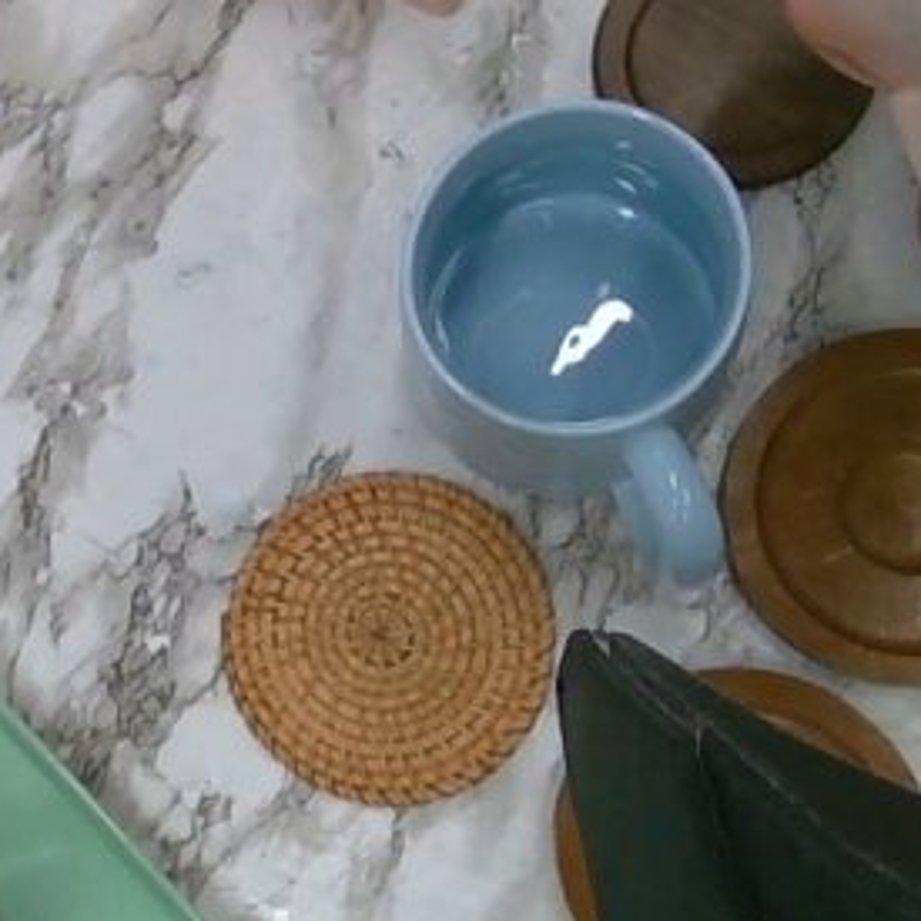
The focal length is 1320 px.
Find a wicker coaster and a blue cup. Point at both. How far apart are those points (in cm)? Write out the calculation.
Wicker coaster: at (386, 614), depth ~ 42.6 cm
Blue cup: at (574, 282), depth ~ 42.4 cm
Difference in the image plane ~ 12.3 cm
Depth difference = 42.6 - 42.4 = 0.2 cm
Total distance = sqrt(difference in the image plane**2 + depth difference**2) = sqrt(12.3**2 + 0.2**2) = 12.3 cm
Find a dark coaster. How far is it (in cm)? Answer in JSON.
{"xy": [701, 48], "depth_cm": 42.8}
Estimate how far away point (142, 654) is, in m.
0.45
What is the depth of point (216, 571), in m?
0.44
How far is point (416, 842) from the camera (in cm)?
42.1
